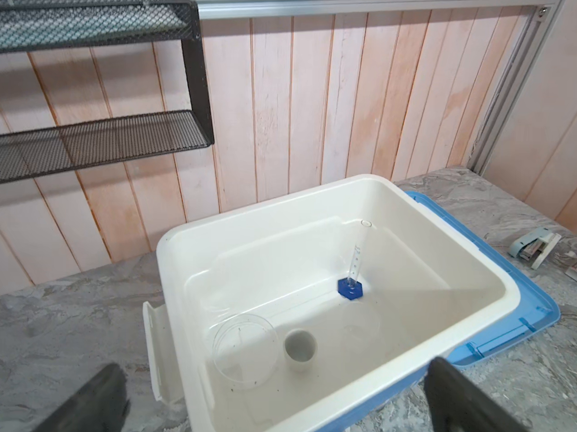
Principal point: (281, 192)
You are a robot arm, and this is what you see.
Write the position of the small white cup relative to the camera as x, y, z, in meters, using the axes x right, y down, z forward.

(0.034, 0.174, 0.404)

